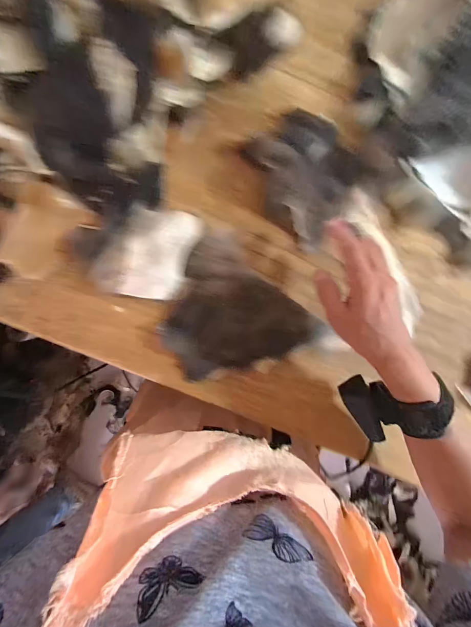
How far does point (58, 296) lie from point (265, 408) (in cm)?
28.0

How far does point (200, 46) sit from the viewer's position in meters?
0.32

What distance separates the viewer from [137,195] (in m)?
0.33

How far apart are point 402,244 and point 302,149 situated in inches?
6.91

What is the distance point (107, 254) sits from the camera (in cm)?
31.4

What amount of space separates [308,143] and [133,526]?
418 mm

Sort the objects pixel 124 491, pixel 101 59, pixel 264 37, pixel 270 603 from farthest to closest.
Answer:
pixel 264 37 > pixel 101 59 > pixel 124 491 > pixel 270 603

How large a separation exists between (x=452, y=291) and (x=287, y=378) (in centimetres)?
24.2

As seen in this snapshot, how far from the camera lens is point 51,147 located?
0.29 m

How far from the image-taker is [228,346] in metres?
0.34

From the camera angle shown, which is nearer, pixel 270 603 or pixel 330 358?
pixel 270 603

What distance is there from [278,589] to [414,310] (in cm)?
32.3

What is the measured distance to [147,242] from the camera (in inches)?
12.08

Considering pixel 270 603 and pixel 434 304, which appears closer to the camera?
pixel 270 603

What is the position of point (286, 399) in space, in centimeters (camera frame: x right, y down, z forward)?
(6.4, 10.8, 36.4)

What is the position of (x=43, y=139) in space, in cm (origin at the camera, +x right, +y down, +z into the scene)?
(-18.8, -17.1, 28.6)

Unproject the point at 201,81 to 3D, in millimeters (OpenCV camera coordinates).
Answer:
(-38, -262, 329)

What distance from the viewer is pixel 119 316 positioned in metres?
0.34

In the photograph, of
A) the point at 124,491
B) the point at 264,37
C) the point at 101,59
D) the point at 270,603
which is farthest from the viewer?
the point at 264,37

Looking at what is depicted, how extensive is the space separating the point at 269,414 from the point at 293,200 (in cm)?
26.2

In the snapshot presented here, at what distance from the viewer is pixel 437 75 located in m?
0.36

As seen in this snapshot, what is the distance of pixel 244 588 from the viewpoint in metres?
0.17

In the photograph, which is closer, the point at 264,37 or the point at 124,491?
the point at 124,491
